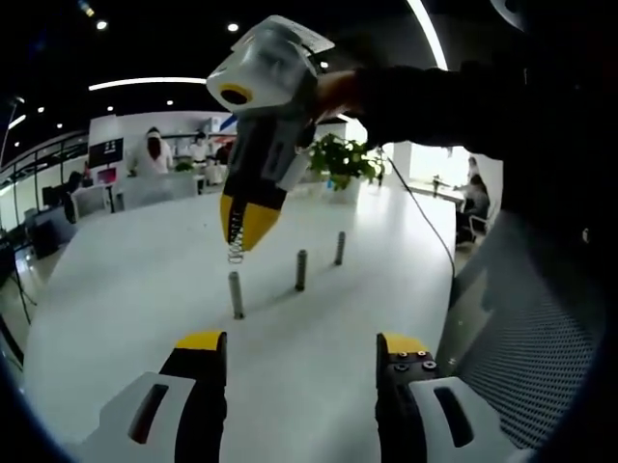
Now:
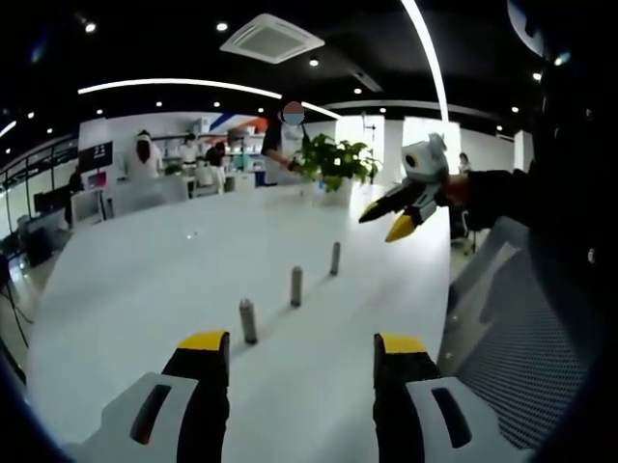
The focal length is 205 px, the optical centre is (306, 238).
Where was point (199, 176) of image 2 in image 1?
[209, 174]
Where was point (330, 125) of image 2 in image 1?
[340, 127]
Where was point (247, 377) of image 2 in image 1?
[247, 354]
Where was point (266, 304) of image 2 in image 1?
[270, 287]
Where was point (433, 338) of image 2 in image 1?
[434, 330]
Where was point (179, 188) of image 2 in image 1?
[188, 185]
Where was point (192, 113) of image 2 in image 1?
[203, 112]
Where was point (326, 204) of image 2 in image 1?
[334, 202]
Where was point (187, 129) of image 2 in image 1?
[198, 128]
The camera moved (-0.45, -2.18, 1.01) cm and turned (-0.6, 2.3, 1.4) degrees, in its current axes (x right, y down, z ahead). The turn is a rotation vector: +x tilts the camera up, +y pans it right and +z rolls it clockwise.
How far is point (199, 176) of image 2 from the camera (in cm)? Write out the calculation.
In image 1: (209, 174)
Lens distortion: too large to triangulate
Depth by eye ≈ 251.3 cm
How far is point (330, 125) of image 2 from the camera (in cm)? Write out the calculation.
In image 1: (340, 127)
Lens distortion: too large to triangulate
Depth by eye ≈ 510.8 cm
